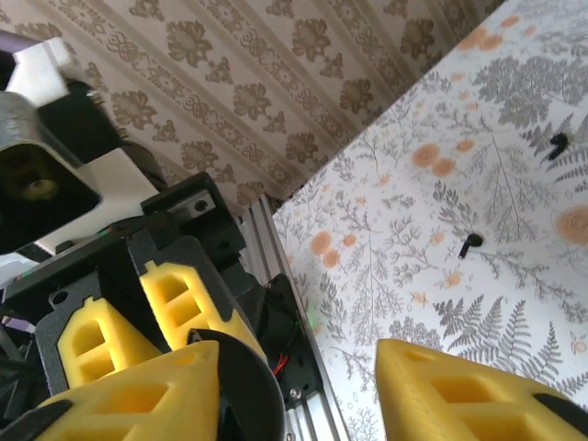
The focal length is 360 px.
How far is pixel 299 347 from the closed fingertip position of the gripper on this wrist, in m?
0.418

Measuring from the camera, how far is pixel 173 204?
0.529 feet

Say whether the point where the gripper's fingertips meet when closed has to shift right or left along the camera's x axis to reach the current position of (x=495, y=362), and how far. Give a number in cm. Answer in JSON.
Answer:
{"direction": "right", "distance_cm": 18.7}

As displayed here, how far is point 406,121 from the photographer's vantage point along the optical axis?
57.4 cm

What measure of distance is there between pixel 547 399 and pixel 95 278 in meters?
0.143

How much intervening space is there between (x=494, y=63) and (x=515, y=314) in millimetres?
364

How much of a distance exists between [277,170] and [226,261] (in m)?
0.559

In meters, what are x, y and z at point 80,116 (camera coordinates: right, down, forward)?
(-0.068, -0.033, 0.112)

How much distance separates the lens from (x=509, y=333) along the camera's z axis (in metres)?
0.340

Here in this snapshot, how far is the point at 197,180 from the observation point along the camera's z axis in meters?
0.164

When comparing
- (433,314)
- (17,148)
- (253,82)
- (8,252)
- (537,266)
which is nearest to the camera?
(17,148)

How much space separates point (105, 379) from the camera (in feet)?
0.233

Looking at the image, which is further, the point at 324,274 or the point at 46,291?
the point at 324,274

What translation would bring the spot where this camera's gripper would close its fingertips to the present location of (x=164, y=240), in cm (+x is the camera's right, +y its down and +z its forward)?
(-5.3, -2.8, 4.8)

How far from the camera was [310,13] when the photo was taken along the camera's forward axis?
564mm

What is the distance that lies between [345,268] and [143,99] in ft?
1.376

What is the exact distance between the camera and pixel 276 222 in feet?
2.224

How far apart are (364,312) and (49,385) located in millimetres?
384

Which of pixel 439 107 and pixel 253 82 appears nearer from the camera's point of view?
pixel 439 107

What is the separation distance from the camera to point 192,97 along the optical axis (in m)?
0.597

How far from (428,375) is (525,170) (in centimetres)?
41.8

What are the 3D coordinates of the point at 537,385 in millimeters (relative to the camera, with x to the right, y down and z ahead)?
(45, 31, 66)

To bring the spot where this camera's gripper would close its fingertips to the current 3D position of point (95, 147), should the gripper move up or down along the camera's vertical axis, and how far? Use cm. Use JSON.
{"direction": "up", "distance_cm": 6.1}

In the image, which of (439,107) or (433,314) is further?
(439,107)

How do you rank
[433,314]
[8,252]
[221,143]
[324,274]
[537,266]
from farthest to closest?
[221,143] → [324,274] → [433,314] → [537,266] → [8,252]

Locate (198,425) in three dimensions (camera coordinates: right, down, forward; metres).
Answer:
(-0.019, 0.041, 0.071)

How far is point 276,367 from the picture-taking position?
1.609ft
